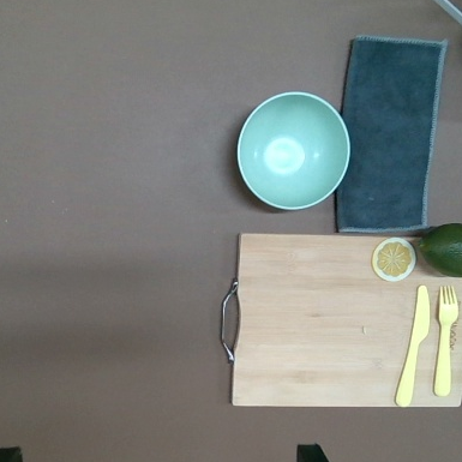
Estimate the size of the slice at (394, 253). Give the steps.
Actual size ≈ 5.7 cm
Endpoints: (394, 238), (394, 281)
Apparent size = 281 - 238 = 43 px
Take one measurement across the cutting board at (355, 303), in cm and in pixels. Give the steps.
Actual size ≈ 23.7 cm
Endpoints: (355, 235), (355, 406)
Apparent size = 406 - 235 = 171 px
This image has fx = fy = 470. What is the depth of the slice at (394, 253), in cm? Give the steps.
Depth = focal length * actual size / apparent size = 470 * 5.7 / 43 = 62.3 cm
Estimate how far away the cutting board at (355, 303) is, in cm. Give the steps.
Depth = focal length * actual size / apparent size = 470 * 23.7 / 171 = 65.1 cm
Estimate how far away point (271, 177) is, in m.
0.583
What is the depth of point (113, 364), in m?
0.627
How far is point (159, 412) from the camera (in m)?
0.642
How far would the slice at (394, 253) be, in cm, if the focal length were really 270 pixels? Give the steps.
Depth = focal length * actual size / apparent size = 270 * 5.7 / 43 = 35.8 cm
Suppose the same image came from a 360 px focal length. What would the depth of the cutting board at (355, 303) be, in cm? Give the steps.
Depth = focal length * actual size / apparent size = 360 * 23.7 / 171 = 49.9 cm
